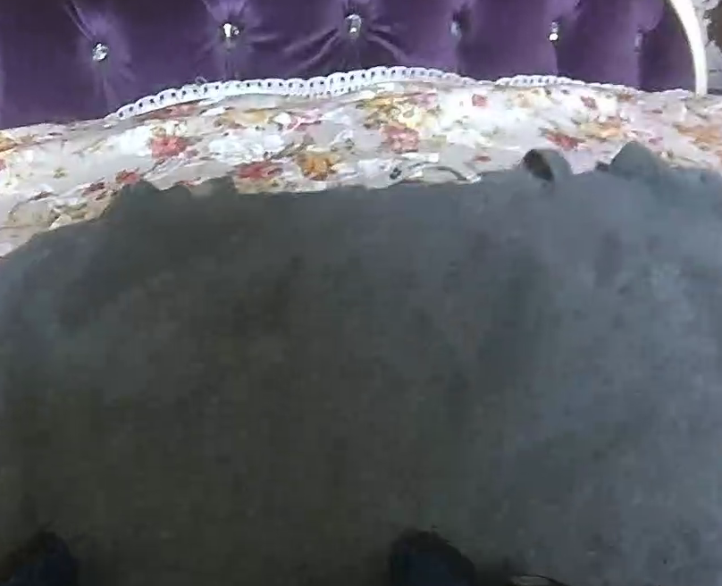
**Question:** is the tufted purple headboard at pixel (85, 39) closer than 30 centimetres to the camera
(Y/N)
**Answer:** N.

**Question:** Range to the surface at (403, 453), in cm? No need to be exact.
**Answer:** It's 17 centimetres away.

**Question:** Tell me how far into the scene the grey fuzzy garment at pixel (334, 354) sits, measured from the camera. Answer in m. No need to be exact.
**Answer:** Looks like 0.20 metres.

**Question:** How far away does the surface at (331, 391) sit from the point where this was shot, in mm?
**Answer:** About 187 millimetres from the camera.

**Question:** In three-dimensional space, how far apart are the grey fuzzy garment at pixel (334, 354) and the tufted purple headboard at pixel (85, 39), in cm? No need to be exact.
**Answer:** Best guess: 37 centimetres.

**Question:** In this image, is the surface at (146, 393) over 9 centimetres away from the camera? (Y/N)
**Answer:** Y.

